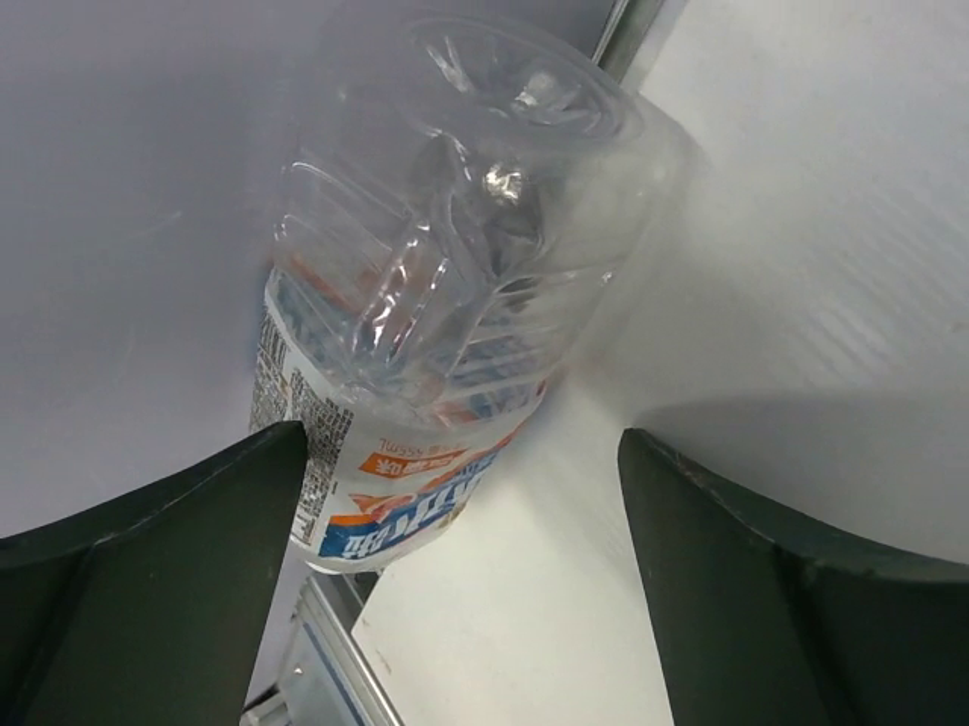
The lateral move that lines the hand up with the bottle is 0.3cm right.
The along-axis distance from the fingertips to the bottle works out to 2.7cm.
